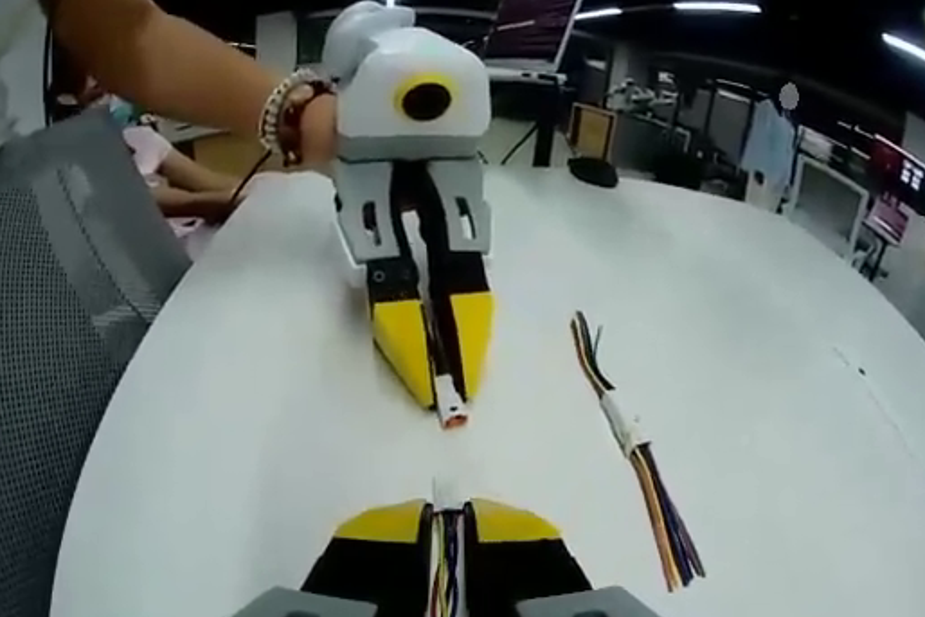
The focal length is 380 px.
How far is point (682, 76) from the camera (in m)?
3.379
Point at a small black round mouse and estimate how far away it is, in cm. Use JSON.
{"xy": [592, 169], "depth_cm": 49.0}
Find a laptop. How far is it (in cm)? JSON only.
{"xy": [524, 47], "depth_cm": 48.9}
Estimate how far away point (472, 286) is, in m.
0.173
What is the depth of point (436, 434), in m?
0.158
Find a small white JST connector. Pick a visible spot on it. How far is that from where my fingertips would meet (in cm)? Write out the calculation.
Where the fingertips would meet: pixel (471, 492), depth ≈ 12.8 cm
Small white JST connector: pixel (449, 403), depth ≈ 16.1 cm
Ahead = object depth - fingertip depth = 16.1 - 12.8 = 3.3 cm
Right of the fingertips ≈ -0.8 cm
Down from the fingertips ≈ -2.7 cm
Straight-line distance = √(ahead² + right² + down²) = √(3.3² + (-0.8)² + (-2.7)²) = 4.3 cm
